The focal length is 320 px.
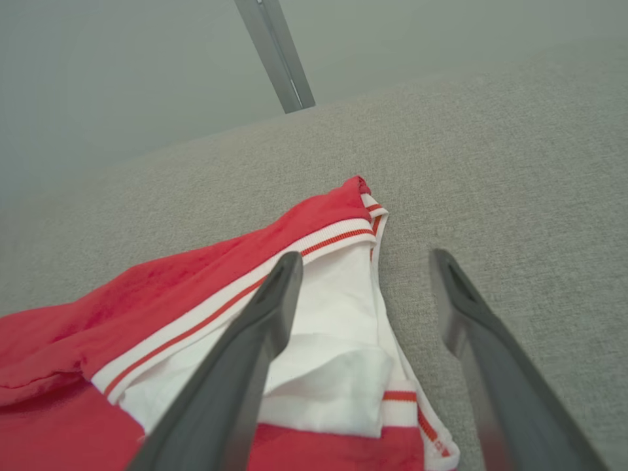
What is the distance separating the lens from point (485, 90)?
27.5 centimetres

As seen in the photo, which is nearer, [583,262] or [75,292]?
[583,262]

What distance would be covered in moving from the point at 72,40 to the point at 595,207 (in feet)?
2.76

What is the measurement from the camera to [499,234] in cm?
16.7

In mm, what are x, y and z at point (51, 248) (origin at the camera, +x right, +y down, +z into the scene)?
(-249, 13, 332)

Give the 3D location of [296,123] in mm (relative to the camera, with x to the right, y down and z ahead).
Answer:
(-18, -120, 352)

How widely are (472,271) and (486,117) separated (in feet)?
0.50

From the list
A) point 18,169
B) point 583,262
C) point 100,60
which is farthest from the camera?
point 18,169

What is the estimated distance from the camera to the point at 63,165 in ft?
2.70

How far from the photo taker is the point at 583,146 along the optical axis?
0.19 meters

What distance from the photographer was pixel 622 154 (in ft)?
0.58

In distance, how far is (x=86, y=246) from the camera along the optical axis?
1.005 feet

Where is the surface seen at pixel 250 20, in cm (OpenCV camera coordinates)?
(-11.1, -37.6, 57.3)

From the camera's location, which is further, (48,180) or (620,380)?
(48,180)

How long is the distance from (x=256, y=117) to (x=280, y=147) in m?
0.41

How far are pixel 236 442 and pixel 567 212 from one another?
7.51 inches

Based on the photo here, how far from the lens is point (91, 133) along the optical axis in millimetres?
759

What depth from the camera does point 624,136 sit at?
0.19 meters

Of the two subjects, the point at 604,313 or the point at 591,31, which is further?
the point at 591,31

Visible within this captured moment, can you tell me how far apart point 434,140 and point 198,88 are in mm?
573

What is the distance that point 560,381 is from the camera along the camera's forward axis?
0.12 metres

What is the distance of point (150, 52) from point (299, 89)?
28.1 cm

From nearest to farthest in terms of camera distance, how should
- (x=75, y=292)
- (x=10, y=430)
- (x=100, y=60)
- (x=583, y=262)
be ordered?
(x=583, y=262)
(x=10, y=430)
(x=75, y=292)
(x=100, y=60)
